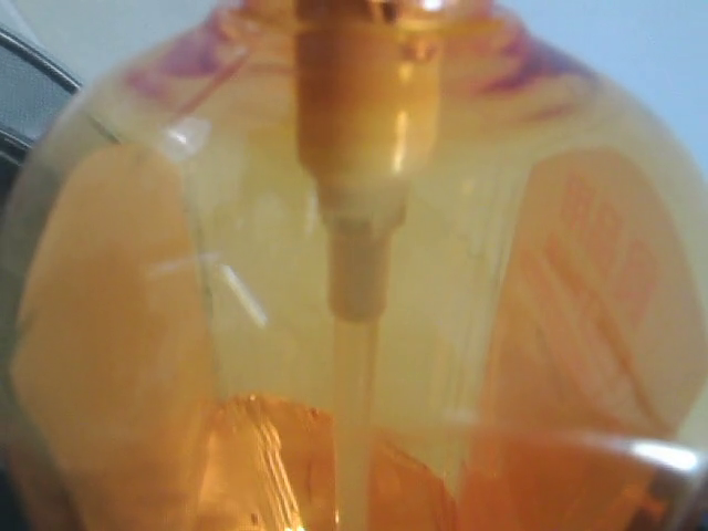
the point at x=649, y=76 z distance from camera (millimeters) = 404
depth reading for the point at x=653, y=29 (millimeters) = 394
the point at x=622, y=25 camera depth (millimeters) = 403
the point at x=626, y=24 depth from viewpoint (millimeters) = 401
